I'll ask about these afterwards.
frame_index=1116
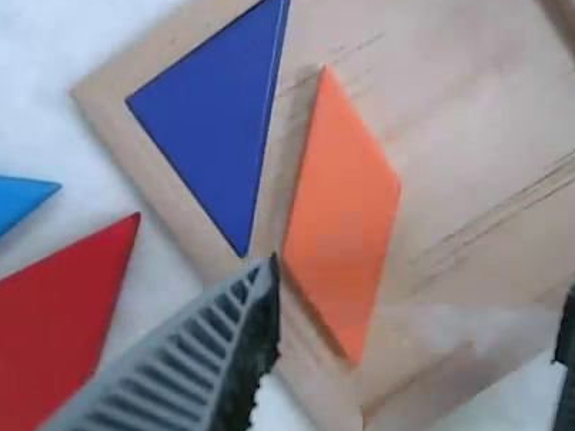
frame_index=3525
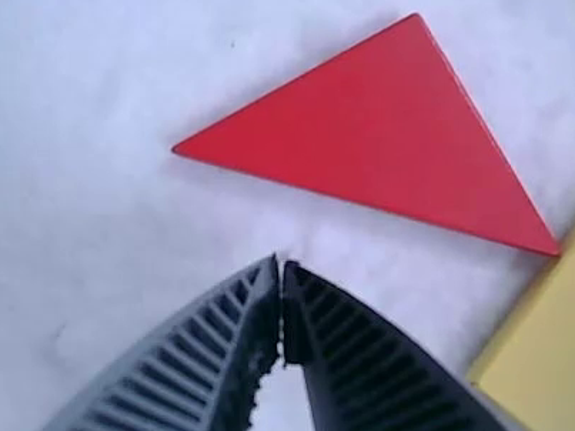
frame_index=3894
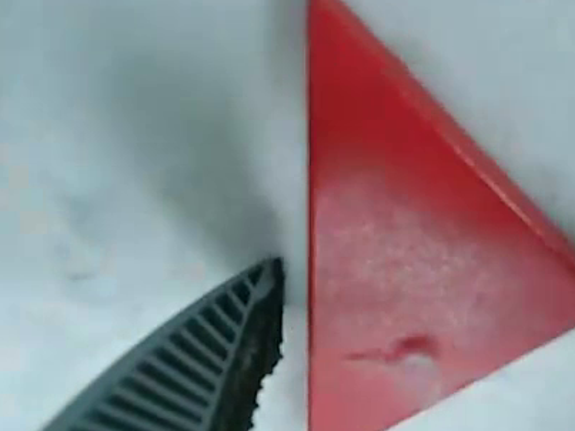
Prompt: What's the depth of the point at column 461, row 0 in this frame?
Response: 3.3in

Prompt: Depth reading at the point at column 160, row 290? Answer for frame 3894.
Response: 4.7in

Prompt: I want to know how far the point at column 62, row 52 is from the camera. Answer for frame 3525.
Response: 6.4in

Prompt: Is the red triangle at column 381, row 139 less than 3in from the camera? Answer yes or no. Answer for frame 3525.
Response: no

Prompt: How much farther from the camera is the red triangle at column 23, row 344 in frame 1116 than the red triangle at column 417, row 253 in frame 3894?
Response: 2.6in

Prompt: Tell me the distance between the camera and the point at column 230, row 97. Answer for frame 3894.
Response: 3.8in

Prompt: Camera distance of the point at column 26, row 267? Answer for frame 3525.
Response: 6.3in

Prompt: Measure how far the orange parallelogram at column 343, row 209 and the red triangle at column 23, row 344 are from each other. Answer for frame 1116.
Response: 3.5in

